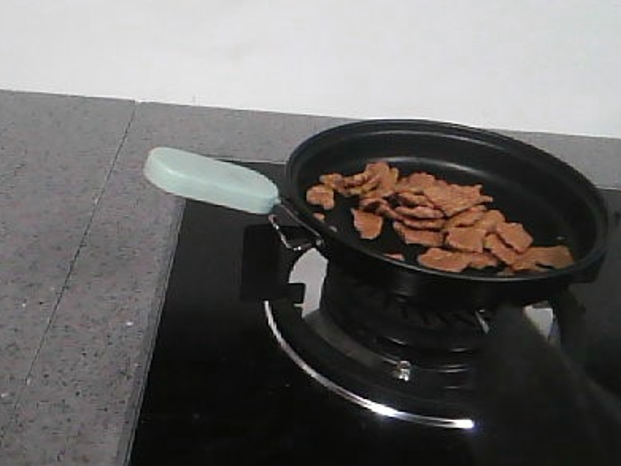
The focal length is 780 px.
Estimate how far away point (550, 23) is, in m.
0.631
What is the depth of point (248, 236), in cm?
40.7
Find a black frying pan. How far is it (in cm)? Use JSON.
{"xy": [540, 191], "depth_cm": 44.7}
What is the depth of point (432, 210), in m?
0.406
